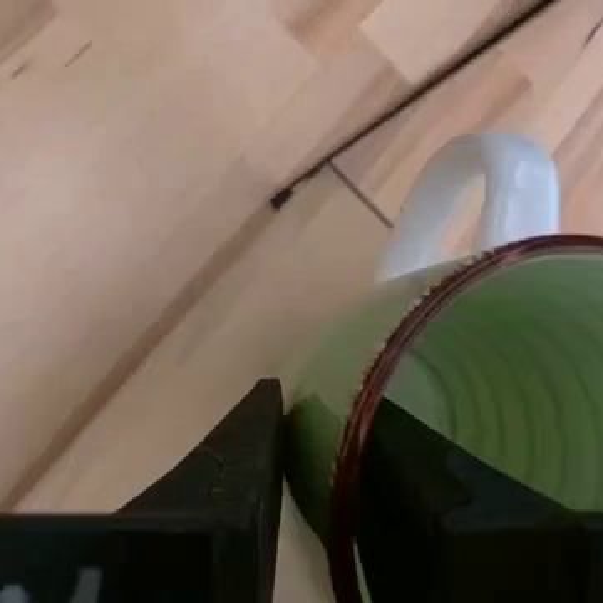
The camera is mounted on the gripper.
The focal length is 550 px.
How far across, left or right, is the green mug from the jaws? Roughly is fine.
6cm right

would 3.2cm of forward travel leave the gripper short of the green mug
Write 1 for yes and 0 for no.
0

